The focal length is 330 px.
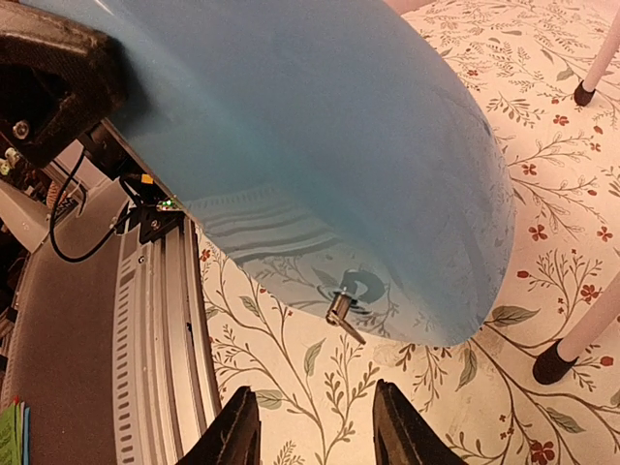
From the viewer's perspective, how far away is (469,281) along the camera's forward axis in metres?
0.091

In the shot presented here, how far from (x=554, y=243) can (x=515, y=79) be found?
0.214 meters

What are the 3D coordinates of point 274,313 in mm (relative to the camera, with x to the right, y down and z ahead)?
(-29, 65, 252)

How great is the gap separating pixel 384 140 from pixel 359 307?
5.5 centimetres

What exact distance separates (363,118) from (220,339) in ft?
0.781

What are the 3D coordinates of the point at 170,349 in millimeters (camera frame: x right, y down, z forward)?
(-131, 110, 272)

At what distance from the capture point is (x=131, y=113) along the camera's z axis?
0.067m

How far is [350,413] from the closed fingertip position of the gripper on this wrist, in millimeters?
114

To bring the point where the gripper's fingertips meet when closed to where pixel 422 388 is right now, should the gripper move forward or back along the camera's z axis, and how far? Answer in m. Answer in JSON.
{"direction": "forward", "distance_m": 0.083}

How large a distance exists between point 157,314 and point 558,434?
347 mm

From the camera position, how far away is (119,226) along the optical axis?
0.445 m

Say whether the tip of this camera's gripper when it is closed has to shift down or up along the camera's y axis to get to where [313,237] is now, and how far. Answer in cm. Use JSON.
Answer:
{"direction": "up", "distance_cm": 5.1}

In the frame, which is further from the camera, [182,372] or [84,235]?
[84,235]

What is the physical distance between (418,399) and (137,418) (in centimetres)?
24.2

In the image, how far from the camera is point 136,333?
0.300 metres

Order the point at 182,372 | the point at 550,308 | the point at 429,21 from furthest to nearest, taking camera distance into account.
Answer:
1. the point at 429,21
2. the point at 182,372
3. the point at 550,308

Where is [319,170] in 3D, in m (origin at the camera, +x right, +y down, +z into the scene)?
(0.002, -0.012, 0.064)

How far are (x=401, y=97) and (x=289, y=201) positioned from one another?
39 millimetres

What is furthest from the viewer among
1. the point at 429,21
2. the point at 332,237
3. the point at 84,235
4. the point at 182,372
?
the point at 84,235

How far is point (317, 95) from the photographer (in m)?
0.064

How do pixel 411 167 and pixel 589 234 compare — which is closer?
pixel 411 167

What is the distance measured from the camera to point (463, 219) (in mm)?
86

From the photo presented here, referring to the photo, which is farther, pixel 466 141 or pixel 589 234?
pixel 589 234

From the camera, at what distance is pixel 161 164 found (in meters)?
0.081

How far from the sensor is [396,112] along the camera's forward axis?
7.4 centimetres

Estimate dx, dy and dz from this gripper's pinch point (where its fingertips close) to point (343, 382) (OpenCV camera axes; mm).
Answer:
(19, 47, 106)

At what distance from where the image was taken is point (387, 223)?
0.073 meters
